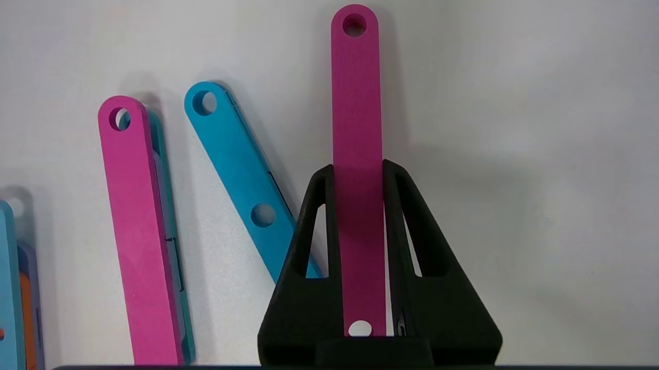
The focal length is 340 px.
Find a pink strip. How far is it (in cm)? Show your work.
Location: (356, 49)
Endpoints: (334, 171), (381, 169)
Size in the image = √((381 − 334)² + (171 − 169)²) = 47 px
Actual size ≈ 1.7 cm
Depth = focal length × actual size / size in the image = 340 × 1.7 / 47 = 12.3 cm
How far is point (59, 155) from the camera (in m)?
0.149
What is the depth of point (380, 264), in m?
0.122
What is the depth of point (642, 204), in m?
0.125
